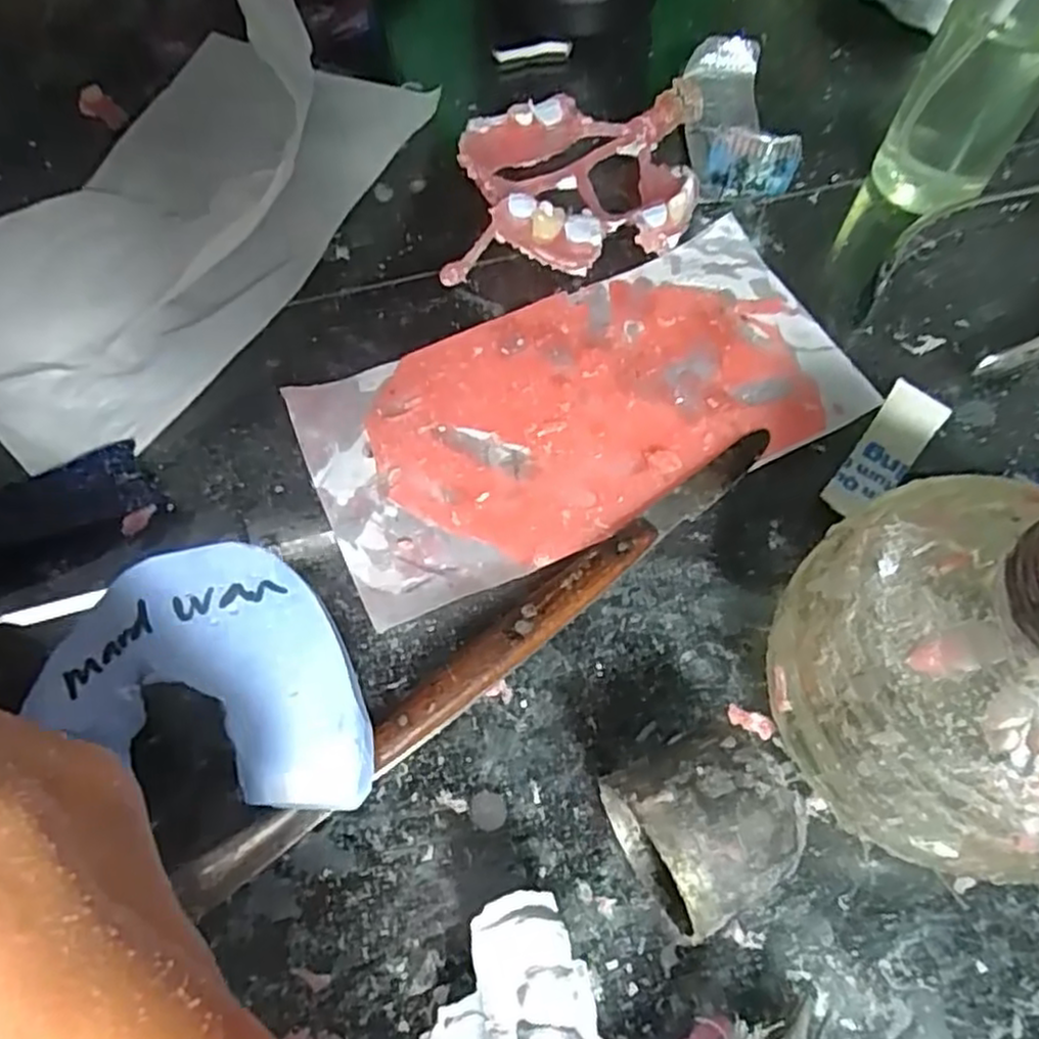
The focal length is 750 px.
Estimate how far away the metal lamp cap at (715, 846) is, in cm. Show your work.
Endpoints: (673, 742), (755, 906)
Actual size ≈ 3.6 cm
Size in pixels = √((755 − 673)² + (906 − 742)²) = 183 px
Depth = focal length × actual size / size in pixels = 750 × 3.6 / 183 = 14.8 cm
